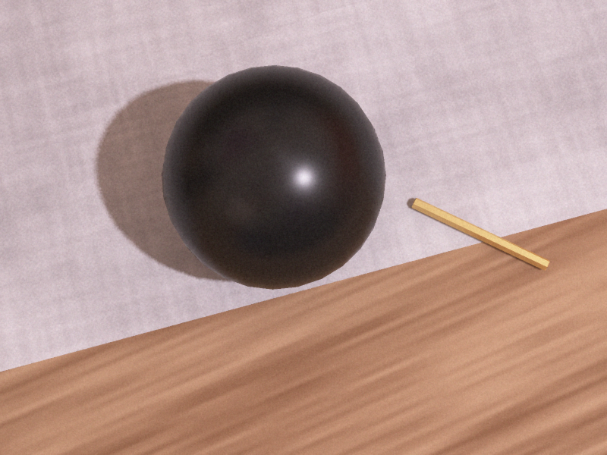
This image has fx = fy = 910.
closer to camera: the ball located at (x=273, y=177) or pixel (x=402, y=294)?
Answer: The ball located at (x=273, y=177).
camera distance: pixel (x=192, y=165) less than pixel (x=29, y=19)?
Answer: Yes.
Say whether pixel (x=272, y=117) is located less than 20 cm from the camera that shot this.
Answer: No.
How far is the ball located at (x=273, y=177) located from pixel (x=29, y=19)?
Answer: 13.6 cm.
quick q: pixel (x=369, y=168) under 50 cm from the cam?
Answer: Yes.
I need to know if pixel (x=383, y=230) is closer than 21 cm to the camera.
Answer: No.
